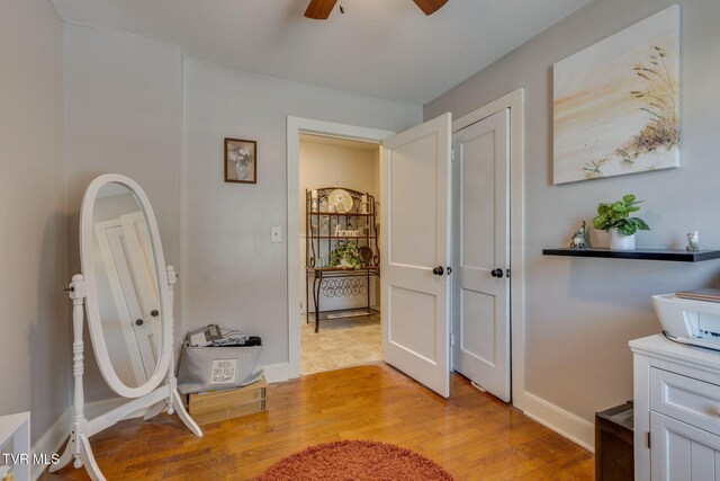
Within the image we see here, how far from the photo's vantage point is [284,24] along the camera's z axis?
1886 mm

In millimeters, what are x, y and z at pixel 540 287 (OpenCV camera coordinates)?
(1078, 282, 1962)

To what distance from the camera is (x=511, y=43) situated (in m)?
2.05

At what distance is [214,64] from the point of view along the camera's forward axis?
92.1 inches

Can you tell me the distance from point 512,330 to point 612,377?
591 millimetres

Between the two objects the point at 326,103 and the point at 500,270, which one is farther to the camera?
the point at 326,103

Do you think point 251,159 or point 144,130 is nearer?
point 144,130

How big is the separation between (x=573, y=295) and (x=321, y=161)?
3583 mm

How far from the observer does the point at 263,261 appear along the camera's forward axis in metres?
2.50

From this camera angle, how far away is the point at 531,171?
6.61ft

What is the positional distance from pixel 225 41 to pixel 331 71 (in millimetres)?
728

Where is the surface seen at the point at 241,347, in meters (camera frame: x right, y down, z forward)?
(-0.78, 0.70, 2.15)

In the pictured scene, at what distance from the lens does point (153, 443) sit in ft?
5.84

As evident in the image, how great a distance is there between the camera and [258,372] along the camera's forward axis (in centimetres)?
227

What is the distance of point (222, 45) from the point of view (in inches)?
82.8

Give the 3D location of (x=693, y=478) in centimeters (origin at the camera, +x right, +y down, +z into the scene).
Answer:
(102, 73, 101)

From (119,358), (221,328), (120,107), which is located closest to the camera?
(119,358)

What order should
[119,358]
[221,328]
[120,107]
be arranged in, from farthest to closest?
1. [221,328]
2. [120,107]
3. [119,358]

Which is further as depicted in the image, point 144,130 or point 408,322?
point 408,322

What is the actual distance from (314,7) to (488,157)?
4.74ft

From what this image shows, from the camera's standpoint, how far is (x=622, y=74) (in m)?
1.55

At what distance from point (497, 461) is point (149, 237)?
7.30 ft

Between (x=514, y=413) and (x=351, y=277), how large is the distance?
300 cm
